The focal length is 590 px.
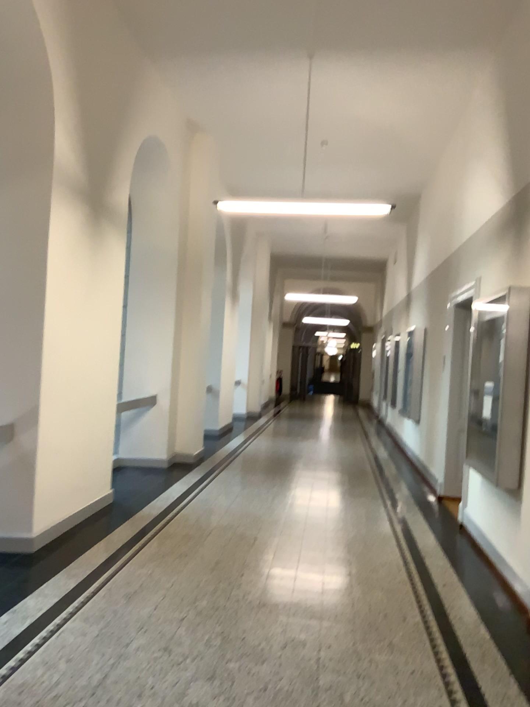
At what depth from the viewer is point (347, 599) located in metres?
3.84

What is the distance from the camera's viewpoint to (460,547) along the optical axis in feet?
16.1

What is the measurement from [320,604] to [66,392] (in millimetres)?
2596

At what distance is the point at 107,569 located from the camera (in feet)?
13.4

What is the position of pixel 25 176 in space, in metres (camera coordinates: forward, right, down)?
(4.38, -1.79, -1.30)

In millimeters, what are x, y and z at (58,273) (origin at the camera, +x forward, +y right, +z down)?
(4590, -1620, -607)

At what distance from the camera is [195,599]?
12.1ft

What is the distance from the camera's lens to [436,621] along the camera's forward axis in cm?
360

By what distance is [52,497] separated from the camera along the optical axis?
469 centimetres

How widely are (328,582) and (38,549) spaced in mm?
2212

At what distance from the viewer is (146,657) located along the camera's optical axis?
117 inches

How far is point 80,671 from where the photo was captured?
9.26 feet

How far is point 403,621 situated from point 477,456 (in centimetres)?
177

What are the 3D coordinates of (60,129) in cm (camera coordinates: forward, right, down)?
(449, -156, -169)

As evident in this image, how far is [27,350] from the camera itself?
14.5 ft

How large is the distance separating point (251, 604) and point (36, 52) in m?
4.08
